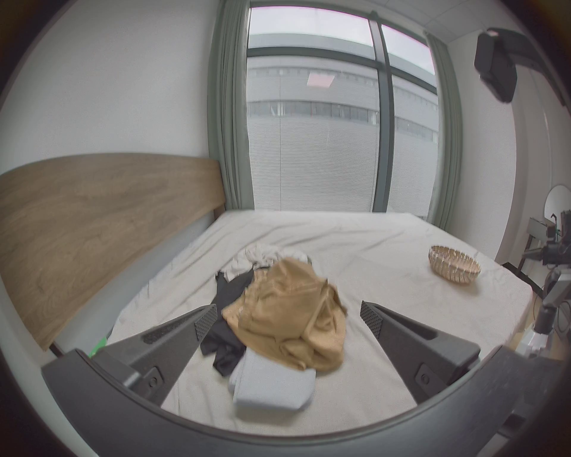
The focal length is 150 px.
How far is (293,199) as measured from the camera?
1520 millimetres

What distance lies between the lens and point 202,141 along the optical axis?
3.511ft

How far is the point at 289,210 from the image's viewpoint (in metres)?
1.549

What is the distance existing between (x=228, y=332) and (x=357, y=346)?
0.312 m

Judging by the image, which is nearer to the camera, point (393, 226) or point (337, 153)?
point (393, 226)

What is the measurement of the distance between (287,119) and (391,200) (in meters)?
1.352

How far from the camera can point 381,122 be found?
124.3 centimetres

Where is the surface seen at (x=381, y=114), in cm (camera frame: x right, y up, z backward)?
(101.0, 118.5, -121.2)

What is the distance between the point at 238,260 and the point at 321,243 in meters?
0.442

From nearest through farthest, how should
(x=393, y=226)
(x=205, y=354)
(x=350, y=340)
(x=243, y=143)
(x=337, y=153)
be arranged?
(x=205, y=354) → (x=350, y=340) → (x=393, y=226) → (x=243, y=143) → (x=337, y=153)

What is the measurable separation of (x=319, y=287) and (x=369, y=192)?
1.536m

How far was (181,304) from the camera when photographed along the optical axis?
0.398 m

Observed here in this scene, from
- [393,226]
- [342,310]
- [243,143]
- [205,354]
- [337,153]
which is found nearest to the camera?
[205,354]

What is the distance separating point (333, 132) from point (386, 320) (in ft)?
5.361

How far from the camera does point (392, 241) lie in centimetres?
81.4

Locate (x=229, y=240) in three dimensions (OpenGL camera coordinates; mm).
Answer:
(-304, -67, -819)

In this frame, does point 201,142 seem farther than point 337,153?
No

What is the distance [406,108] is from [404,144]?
0.418 meters

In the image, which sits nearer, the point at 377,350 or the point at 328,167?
the point at 377,350

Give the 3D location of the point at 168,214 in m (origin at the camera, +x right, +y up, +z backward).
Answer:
(-0.560, 0.066, -0.632)

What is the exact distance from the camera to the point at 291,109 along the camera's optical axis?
48.56 inches

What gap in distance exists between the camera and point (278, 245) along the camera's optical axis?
780 mm

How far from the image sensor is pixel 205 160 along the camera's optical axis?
1.011 m
